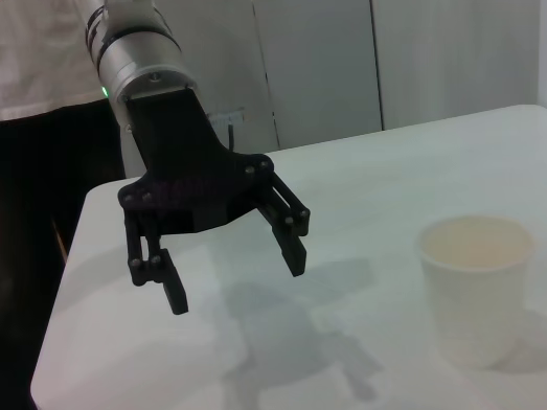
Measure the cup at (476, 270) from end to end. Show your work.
Real size ~ 10.1 cm
Opposite edges: (476, 215), (476, 367)
Size in pixels = 367 - 215 = 152 px
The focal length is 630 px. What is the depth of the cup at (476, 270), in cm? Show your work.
Depth = focal length * real size / size in pixels = 630 * 10.1 / 152 = 41.9 cm
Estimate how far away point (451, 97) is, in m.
1.390
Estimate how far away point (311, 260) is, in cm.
56.8
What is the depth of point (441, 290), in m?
0.392
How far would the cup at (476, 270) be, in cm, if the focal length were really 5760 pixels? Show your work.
Depth = focal length * real size / size in pixels = 5760 * 10.1 / 152 = 382.7 cm
